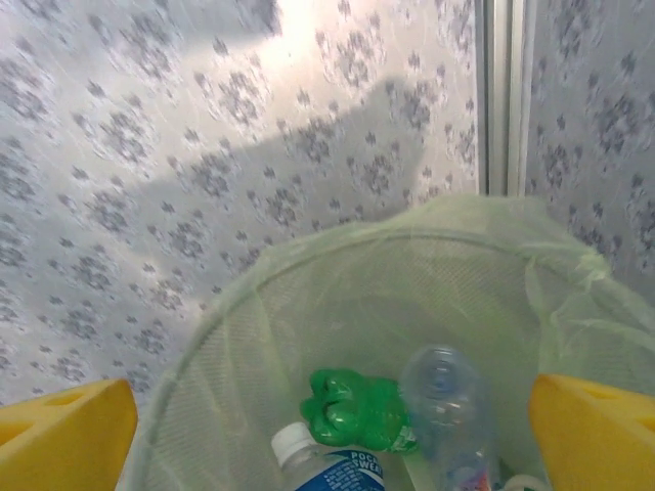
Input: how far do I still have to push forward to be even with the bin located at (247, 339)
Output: 155 mm
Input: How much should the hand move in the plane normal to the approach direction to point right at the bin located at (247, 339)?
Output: 57 mm to the left, then 105 mm down
